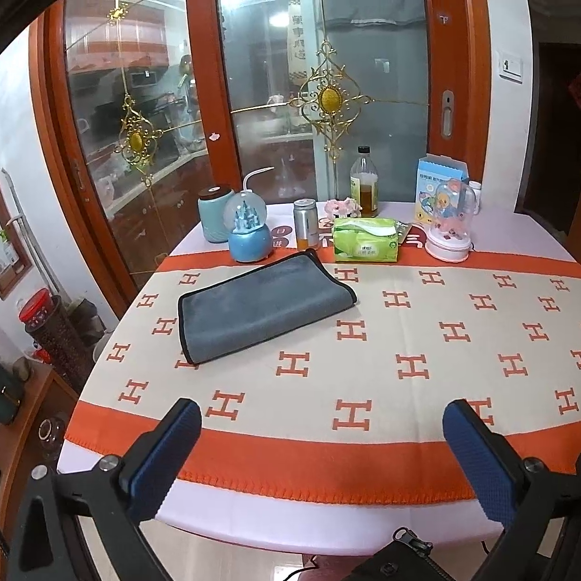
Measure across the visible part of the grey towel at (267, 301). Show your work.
True size ≈ 29.2 cm
Edges: (179, 334), (332, 277)
Size in the image = √((332 - 179)² + (334 - 277)²) = 163 px
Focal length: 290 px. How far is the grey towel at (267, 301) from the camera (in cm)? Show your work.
Distance = focal length × true size / size in the image = 290 × 29.2 / 163 = 52.0 cm
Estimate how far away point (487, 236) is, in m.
0.672
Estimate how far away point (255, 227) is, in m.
0.594
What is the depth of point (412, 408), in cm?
35.5
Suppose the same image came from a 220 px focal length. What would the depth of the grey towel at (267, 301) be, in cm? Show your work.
Distance = focal length × true size / size in the image = 220 × 29.2 / 163 = 39.4 cm
